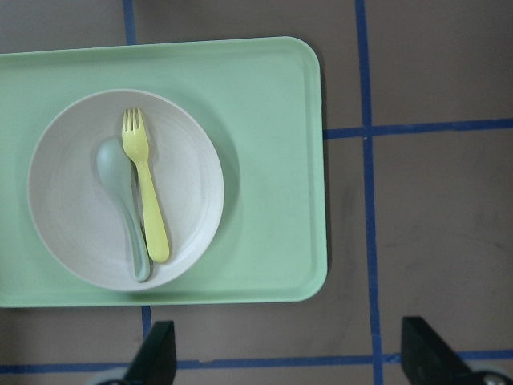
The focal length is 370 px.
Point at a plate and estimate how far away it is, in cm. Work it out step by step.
Position in the image: (77, 220)
Edge pixels: (125, 90), (125, 290)
Size in pixels = 290 − 90 = 200 px
Actual size ≈ 20.6 cm
Distance from the camera = focal length × actual size ÷ size in pixels = 370 × 20.6 ÷ 200 = 38.1 cm
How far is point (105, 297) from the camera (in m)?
0.40
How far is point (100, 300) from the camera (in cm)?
40.0
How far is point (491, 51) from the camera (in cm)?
37.7
